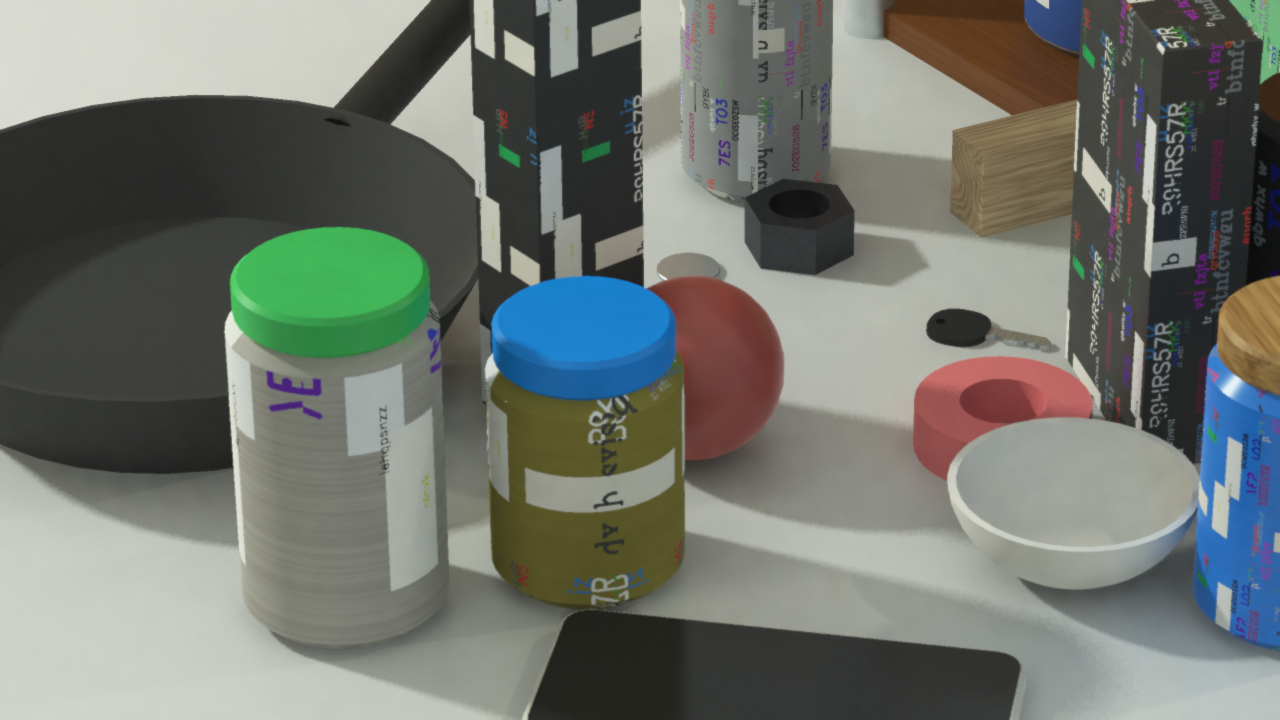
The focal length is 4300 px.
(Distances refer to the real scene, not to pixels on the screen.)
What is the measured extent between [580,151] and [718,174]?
0.685ft

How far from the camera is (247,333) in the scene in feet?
4.63

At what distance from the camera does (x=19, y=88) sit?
6.010 ft

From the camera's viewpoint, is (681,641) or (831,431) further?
(831,431)

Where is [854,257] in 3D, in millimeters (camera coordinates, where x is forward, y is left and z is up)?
(1697, -85, 40)

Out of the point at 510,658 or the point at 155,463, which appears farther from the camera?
the point at 155,463

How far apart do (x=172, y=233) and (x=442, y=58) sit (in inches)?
5.30

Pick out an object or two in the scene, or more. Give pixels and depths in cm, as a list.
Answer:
- key (975, 330): 164.0 cm
- jar (585, 442): 144.1 cm

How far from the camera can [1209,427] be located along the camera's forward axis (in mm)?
1435

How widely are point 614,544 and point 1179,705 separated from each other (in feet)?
0.65

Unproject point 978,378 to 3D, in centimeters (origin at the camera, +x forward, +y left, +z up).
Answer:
(157.8, -12.4, -0.7)

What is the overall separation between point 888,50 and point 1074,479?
1.223 ft

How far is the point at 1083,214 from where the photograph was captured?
5.189ft

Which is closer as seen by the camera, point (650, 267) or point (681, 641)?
point (681, 641)

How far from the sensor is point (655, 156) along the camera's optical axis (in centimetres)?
177.2

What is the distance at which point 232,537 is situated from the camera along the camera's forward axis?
1.52 meters

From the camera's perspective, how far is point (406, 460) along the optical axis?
4.689ft

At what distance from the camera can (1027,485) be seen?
60.15 inches
